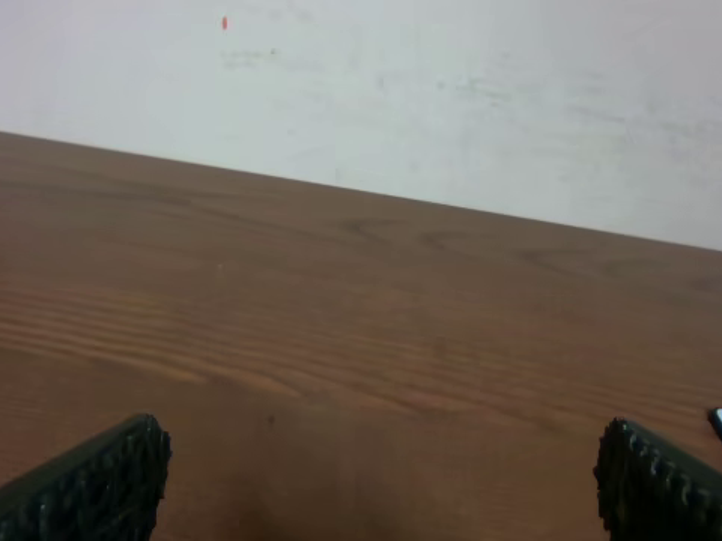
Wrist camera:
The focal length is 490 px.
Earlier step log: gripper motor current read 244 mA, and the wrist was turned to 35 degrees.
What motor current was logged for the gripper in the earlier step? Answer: 244 mA
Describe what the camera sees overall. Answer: A wooden surface with visible grain fills most of the view, with a plain backdrop behind it. Two dark, ridged gripper fingers reach in from the lower corners with nothing between them. A small dark object is just visible at the right edge.
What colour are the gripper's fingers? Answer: Black
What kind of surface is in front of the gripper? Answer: A wooden tabletop
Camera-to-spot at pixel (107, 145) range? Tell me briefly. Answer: The depth of the spot at pixel (107, 145) is 600 millimetres.
